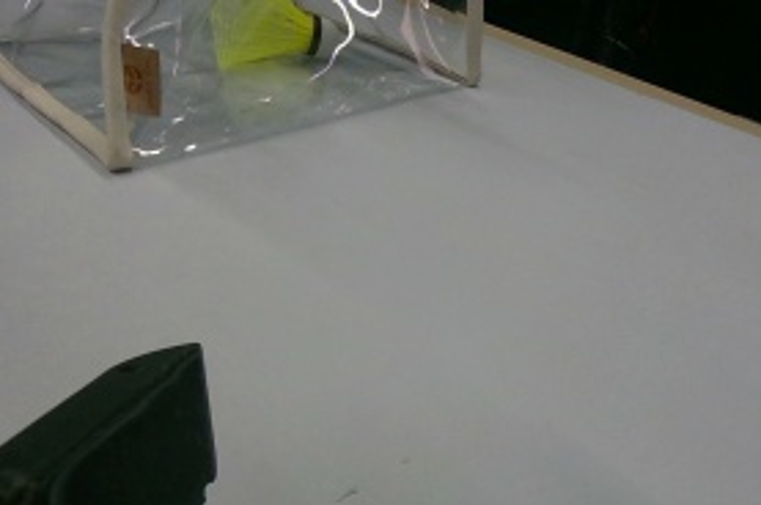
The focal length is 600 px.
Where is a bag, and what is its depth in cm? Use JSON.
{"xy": [210, 83], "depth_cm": 36.9}
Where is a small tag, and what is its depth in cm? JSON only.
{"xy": [141, 78], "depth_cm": 28.3}
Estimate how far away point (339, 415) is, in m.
0.185
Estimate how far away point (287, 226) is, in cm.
26.0
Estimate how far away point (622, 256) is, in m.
0.272
